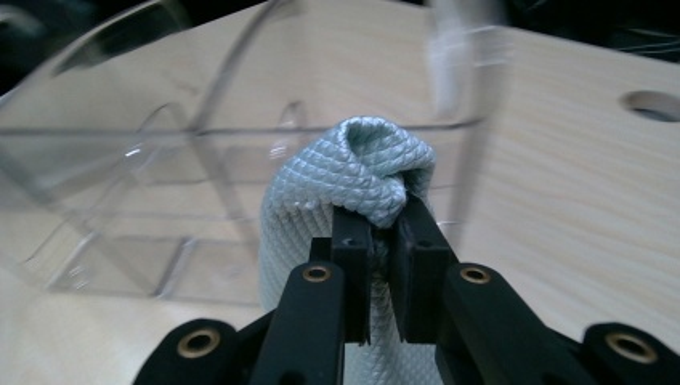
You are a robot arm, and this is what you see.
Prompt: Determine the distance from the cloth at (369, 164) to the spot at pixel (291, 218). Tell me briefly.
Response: About 2.7 cm.

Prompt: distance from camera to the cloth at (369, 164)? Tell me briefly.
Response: About 9.2 cm.

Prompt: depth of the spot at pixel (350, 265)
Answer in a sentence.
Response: That's 7.4 cm.

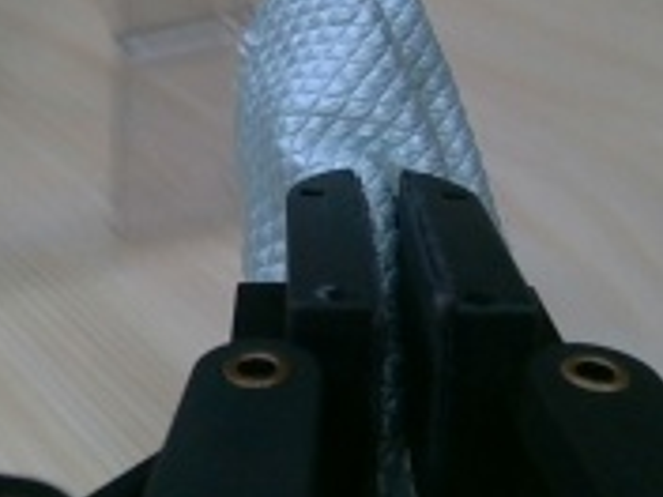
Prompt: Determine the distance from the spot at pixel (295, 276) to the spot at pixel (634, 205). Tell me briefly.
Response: About 14.0 cm.

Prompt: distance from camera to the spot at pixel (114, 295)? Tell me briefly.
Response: About 19.4 cm.

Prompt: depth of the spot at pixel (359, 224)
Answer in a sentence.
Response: That's 9.0 cm.

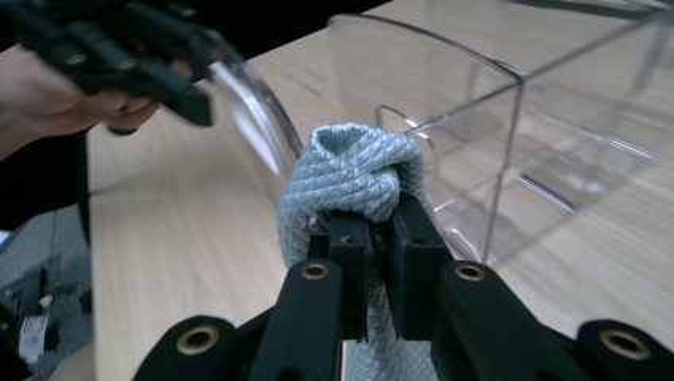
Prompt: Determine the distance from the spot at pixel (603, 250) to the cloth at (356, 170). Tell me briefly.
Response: About 19.3 cm.

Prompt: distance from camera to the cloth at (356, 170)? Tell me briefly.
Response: About 8.7 cm.

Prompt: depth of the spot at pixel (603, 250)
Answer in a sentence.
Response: That's 20.0 cm.

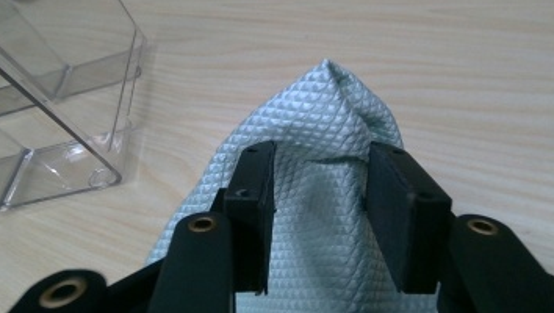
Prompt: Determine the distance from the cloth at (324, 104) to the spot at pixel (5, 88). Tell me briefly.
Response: About 35.1 cm.

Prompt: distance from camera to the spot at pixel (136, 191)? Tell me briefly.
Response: About 20.5 cm.

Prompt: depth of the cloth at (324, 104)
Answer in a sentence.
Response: That's 9.4 cm.

